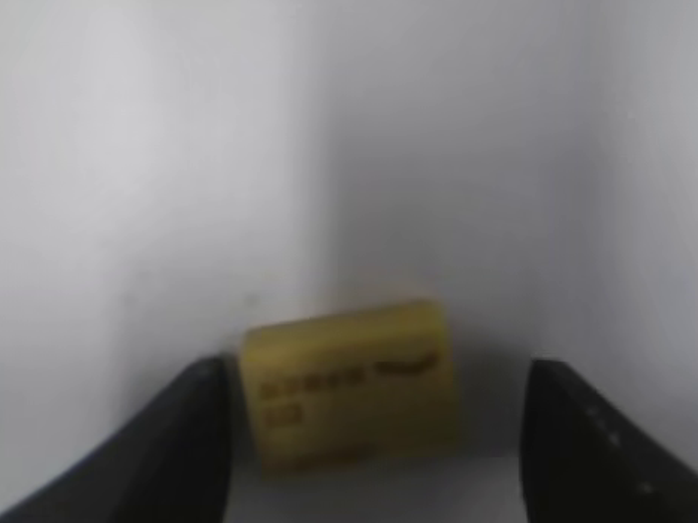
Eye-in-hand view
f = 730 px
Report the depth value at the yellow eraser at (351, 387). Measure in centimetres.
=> Approx. 11.8 centimetres
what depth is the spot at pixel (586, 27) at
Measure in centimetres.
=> Approx. 12.1 centimetres
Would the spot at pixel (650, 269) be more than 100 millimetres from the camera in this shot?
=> Yes
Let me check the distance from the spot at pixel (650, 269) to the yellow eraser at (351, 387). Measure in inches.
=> Approx. 2.2 inches
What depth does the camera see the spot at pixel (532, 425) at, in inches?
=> Approx. 4.4 inches
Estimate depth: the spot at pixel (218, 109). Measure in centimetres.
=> Approx. 12.4 centimetres
